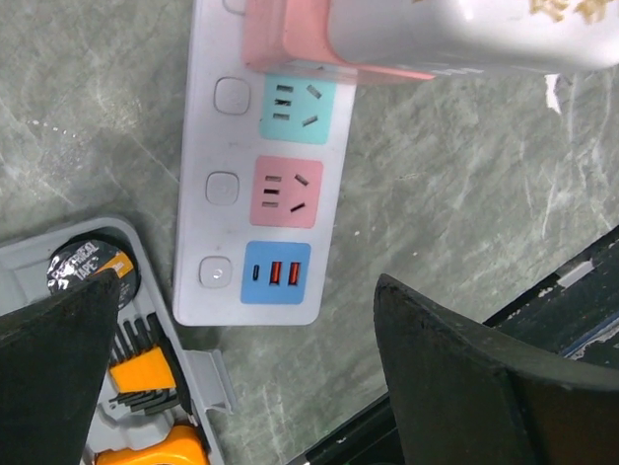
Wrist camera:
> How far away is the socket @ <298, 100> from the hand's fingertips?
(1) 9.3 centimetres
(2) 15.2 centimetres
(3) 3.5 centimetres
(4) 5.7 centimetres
1
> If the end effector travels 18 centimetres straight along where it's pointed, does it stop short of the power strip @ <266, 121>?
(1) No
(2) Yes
1
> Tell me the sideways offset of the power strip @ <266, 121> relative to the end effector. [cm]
Right: 0.6 centimetres.
